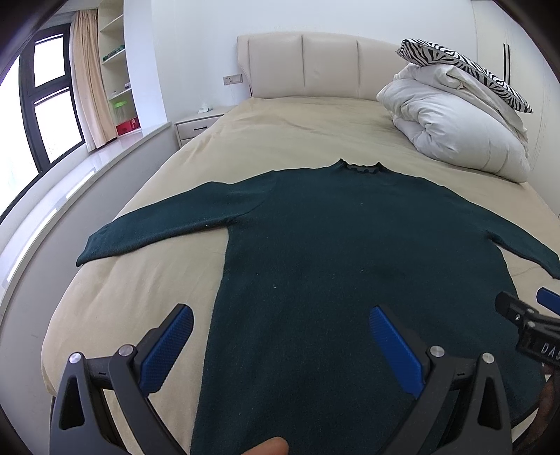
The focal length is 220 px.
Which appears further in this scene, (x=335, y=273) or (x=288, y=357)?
(x=335, y=273)

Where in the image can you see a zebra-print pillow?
(472, 70)

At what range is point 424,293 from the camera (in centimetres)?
20.1

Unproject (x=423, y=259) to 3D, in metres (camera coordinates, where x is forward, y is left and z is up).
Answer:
(0.235, -0.187, -0.023)

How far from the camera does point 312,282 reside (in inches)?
8.78

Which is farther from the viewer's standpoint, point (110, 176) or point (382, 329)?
point (110, 176)

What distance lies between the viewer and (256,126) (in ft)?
2.311

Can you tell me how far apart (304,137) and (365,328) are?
0.571 meters

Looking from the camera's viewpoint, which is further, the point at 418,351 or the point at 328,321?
the point at 328,321

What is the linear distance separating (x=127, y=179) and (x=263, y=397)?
4.617ft

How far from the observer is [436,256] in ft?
0.779

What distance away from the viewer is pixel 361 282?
21.9 centimetres

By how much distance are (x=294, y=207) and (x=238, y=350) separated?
21.7 cm

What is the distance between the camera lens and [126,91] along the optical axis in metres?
1.180

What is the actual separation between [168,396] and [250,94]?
6.105 feet

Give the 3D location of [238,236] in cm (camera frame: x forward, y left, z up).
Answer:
(27.2, 5.4, 0.7)

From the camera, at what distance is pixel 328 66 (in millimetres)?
1164

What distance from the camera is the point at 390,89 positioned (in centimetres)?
59.4
